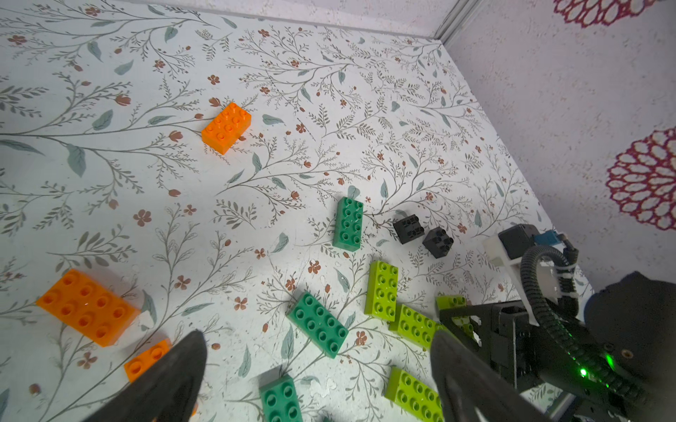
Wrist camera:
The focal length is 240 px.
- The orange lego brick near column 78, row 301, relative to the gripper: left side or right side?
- Left.
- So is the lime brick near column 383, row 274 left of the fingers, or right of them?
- Right.
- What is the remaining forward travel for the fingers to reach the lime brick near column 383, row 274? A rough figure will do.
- About 17 cm.
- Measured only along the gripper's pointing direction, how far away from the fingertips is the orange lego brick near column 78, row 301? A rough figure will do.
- About 8 cm.
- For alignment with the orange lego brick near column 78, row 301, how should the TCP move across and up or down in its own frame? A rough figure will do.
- Left by 21 cm and down by 7 cm.
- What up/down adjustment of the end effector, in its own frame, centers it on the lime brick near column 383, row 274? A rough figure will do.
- Down by 12 cm.
